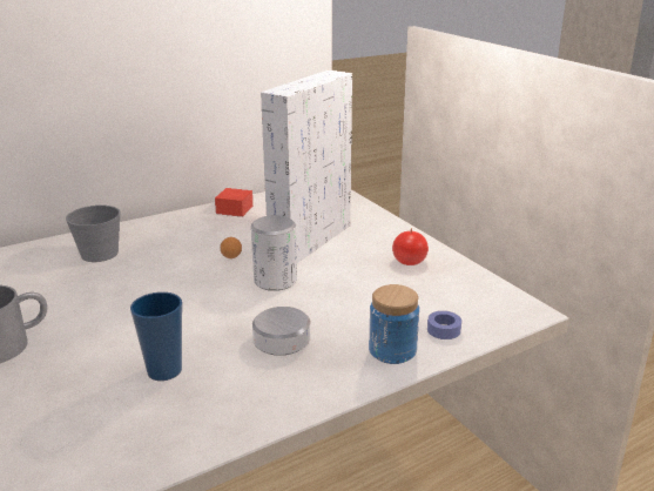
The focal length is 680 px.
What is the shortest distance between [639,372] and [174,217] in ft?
3.156

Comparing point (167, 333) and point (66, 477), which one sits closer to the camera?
point (66, 477)

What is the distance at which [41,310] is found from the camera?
40.41 inches

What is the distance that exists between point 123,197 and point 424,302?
67.0 centimetres

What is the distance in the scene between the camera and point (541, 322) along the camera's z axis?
1051 millimetres

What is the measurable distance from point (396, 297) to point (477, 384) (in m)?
0.842

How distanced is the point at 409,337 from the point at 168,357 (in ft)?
1.067

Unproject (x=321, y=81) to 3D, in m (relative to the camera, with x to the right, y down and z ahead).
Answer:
(-0.010, -0.286, 1.177)

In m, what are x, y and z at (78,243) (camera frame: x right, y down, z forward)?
(-0.439, -0.004, 1.228)

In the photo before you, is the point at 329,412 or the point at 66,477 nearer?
the point at 66,477

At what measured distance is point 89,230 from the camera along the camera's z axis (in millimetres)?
1202

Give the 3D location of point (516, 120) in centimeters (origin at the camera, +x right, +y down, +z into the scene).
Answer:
(38.6, -25.5, 135.6)

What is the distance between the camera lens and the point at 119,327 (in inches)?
41.45

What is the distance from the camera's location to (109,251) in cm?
124.4

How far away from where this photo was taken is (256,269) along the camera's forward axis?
1.139m

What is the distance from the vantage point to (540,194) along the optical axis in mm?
1345

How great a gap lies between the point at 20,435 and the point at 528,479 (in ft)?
3.858

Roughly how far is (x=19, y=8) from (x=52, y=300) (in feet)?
1.641

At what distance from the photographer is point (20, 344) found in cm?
99.3

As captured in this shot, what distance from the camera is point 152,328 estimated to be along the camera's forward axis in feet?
2.906
